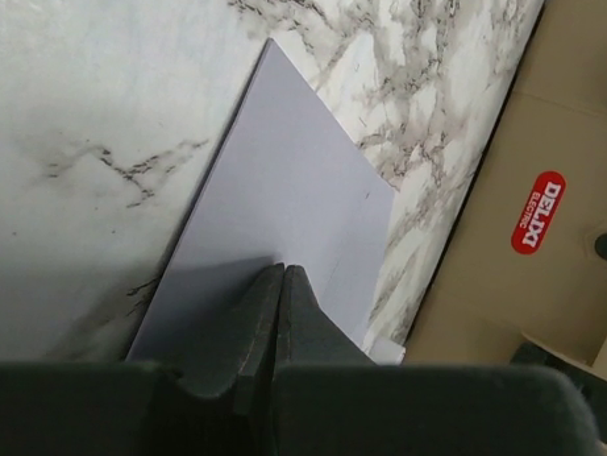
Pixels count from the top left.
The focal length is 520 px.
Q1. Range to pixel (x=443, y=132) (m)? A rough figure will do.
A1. That's 0.29 m.

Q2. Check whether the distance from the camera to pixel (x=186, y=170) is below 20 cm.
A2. yes

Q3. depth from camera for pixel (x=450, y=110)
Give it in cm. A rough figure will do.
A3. The camera is 29 cm from pixel (x=450, y=110).

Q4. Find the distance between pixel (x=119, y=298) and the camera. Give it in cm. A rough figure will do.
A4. Around 9 cm.

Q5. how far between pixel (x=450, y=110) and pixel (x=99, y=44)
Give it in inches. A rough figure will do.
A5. I'd say 10 in.

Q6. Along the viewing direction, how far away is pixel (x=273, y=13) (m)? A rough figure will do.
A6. 0.10 m.

